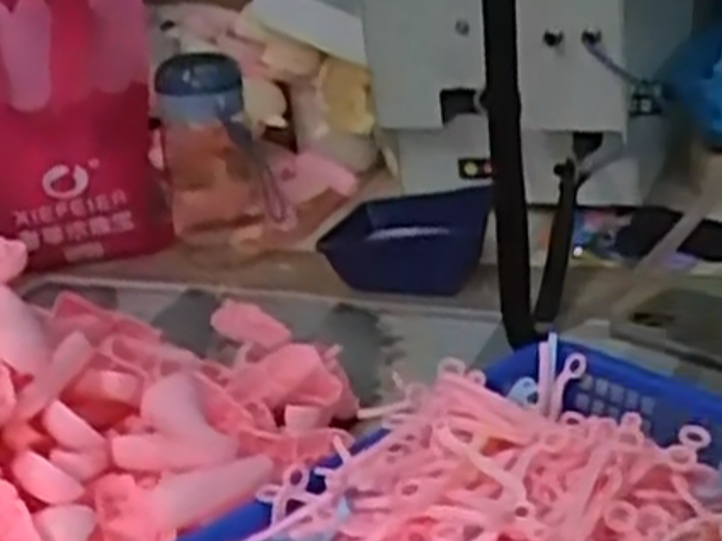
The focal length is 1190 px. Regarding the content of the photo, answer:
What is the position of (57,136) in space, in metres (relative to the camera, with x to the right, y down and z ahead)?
(-0.232, -0.102, 0.930)

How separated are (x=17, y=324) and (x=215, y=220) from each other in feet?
1.204

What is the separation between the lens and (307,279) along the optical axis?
93.2cm

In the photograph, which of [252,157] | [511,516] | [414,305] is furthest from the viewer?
[252,157]

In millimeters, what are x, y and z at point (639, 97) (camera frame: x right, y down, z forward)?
(208, -129, 889)

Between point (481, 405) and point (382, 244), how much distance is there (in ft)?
1.085

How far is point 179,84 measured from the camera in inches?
36.00

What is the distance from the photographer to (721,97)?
92.9cm

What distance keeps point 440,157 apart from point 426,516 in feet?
1.743

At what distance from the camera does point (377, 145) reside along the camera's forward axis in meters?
1.035

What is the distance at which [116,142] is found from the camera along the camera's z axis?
96.8cm

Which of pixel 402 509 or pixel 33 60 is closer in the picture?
pixel 402 509

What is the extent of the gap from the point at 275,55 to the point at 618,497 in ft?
2.063

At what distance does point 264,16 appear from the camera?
3.330 feet

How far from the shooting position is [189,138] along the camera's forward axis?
37.62 inches

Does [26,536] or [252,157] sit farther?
[252,157]

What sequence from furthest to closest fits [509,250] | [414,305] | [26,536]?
[414,305]
[509,250]
[26,536]

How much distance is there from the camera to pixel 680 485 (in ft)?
1.648

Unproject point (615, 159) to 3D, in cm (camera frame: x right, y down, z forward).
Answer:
(19.6, -8.6, 91.7)

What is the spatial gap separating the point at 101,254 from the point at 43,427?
381 mm

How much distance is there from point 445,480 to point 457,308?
0.338 meters

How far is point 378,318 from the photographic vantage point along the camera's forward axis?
2.765ft

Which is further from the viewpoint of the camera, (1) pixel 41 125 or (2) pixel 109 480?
(1) pixel 41 125
